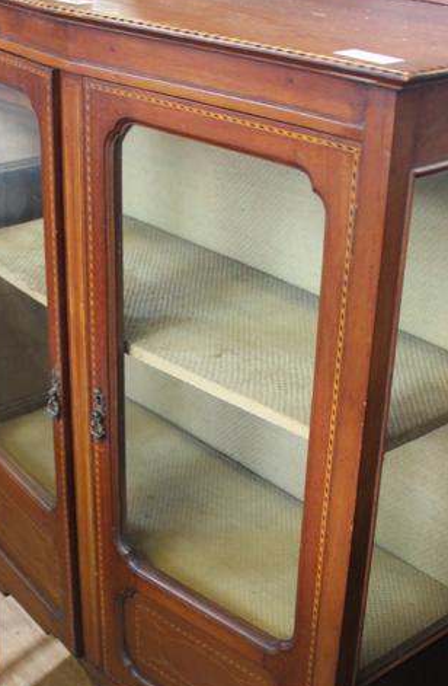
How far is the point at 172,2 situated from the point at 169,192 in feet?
0.64

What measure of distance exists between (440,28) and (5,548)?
1.00m

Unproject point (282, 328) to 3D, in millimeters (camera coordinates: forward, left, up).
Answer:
(1093, -62, 15)

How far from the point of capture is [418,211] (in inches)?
34.7

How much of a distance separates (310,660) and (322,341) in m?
0.36

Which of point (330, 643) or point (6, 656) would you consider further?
point (6, 656)

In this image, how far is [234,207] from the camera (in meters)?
1.19

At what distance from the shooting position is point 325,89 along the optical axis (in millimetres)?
826

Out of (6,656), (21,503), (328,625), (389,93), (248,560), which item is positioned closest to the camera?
(389,93)

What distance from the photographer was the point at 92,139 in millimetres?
1051

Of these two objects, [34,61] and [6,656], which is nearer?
[34,61]

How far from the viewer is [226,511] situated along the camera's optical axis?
1.30 meters

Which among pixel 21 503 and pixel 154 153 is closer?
pixel 154 153

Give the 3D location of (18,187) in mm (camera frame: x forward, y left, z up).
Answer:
(1250, 242, 182)

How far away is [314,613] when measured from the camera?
3.38ft

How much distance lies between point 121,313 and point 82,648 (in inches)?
20.8

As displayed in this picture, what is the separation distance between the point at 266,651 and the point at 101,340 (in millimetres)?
383

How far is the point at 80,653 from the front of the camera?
4.58 feet

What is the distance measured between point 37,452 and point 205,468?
0.78 feet

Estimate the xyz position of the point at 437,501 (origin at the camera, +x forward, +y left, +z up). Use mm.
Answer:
(1186, -247, -183)

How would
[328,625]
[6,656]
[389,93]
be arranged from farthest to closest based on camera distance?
[6,656], [328,625], [389,93]

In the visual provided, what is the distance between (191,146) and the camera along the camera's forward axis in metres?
1.04

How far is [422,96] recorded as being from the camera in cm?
80
